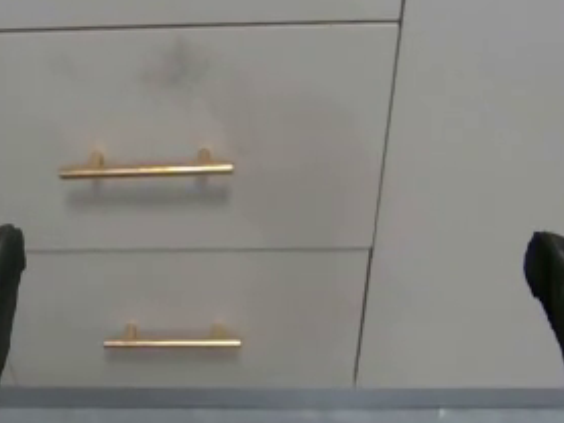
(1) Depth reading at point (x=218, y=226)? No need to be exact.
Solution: roughly 26 inches
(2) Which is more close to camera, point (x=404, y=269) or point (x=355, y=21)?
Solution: point (x=355, y=21)
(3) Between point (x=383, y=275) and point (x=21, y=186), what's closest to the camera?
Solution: point (x=21, y=186)
